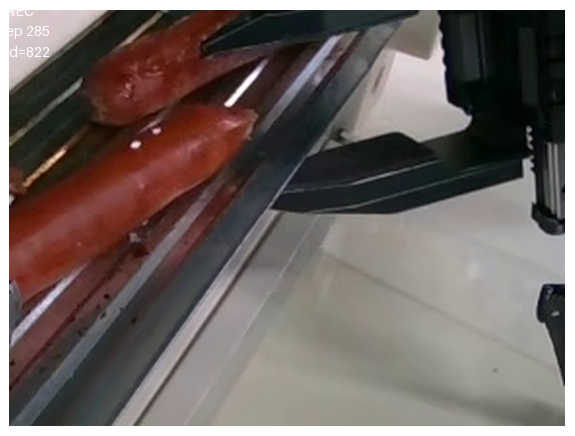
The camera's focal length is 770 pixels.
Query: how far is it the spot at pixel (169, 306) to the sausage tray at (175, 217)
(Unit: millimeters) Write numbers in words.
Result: Twenty-three millimetres.
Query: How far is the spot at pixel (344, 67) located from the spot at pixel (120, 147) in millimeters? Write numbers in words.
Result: Seventy-seven millimetres.
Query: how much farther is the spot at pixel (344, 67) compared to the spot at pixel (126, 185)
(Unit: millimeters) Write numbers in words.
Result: Fifty-seven millimetres.
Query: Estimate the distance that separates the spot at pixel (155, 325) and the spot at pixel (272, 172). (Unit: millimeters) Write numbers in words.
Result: Fifty-two millimetres.
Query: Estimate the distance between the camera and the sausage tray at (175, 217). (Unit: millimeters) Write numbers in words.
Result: One hundred seventy-three millimetres.
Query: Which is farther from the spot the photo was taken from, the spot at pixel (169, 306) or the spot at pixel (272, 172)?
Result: The spot at pixel (272, 172).
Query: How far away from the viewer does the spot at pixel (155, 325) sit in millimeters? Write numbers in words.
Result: One hundred fifty-seven millimetres.
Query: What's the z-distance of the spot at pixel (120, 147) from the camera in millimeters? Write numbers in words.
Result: One hundred seventy millimetres.
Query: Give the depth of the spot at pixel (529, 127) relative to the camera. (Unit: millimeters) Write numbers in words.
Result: One hundred eighty-four millimetres.
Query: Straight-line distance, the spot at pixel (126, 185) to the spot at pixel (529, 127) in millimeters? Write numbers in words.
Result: Ninety-four millimetres.
